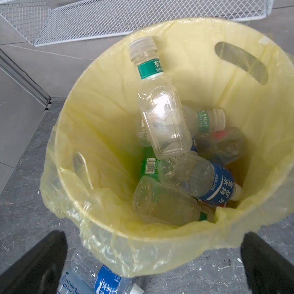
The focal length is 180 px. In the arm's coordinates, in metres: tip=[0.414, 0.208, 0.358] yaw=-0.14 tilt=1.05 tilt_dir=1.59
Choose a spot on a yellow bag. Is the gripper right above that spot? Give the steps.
Yellow bag: pixel (158, 243)
Going straight down, the gripper lands at: (167, 244)
Offset right in the picture ≈ -0.006 m
Offset up in the picture ≈ 0.000 m
Picture right, in the arm's axes = (cos(yaw), sin(yaw)) = (cos(-0.14), sin(-0.14)) = (0.990, -0.140)
Picture up, in the arm's axes = (-sin(yaw), cos(yaw)) = (0.140, 0.990)
Move = offset right · picture right + offset up · picture up = -0.006 · (0.990, -0.140) + 0.000 · (0.140, 0.990) = (-0.006, 0.001) m
Goal = tip + move = (0.414, 0.208) + (-0.006, 0.001) = (0.408, 0.209) m
Distance to move = √((-0.006)² + 0.001²) = 0.006 m
Lined up (within 0.02 m)? 0.006 < 0.02, so yes
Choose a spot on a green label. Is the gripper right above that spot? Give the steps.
Green label: pixel (151, 68)
Going straight down, the gripper lands at: (167, 244)
Offset right in the picture ≈ -0.016 m
Offset up in the picture ≈ 0.202 m
Picture right, in the arm's axes = (cos(yaw), sin(yaw)) = (cos(-0.14), sin(-0.14)) = (0.990, -0.140)
Picture up, in the arm's axes = (-sin(yaw), cos(yaw)) = (0.140, 0.990)
Move = offset right · picture right + offset up · picture up = -0.016 · (0.990, -0.140) + 0.202 · (0.140, 0.990) = (0.012, 0.202) m
Goal = tip + move = (0.414, 0.208) + (0.012, 0.202) = (0.426, 0.410) m
Distance to move = √(0.012² + 0.202²) = 0.202 m
Lined up (within 0.02 m)? 0.202 ≥ 0.02, so no
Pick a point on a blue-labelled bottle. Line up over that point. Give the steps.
Blue-labelled bottle: pixel (213, 184)
Going straight down, the gripper lands at: (167, 244)
Offset right in the picture ≈ 0.048 m
Offset up in the picture ≈ 0.083 m
Picture right, in the arm's axes = (cos(yaw), sin(yaw)) = (cos(-0.14), sin(-0.14)) = (0.990, -0.140)
Picture up, in the arm's axes = (-sin(yaw), cos(yaw)) = (0.140, 0.990)
Move = offset right · picture right + offset up · picture up = 0.048 · (0.990, -0.140) + 0.083 · (0.140, 0.990) = (0.059, 0.075) m
Goal = tip + move = (0.414, 0.208) + (0.059, 0.075) = (0.473, 0.283) m
Distance to move = √(0.059² + 0.075²) = 0.095 m
Lined up before moving (within 0.02 m)? 0.095 ≥ 0.02, so no
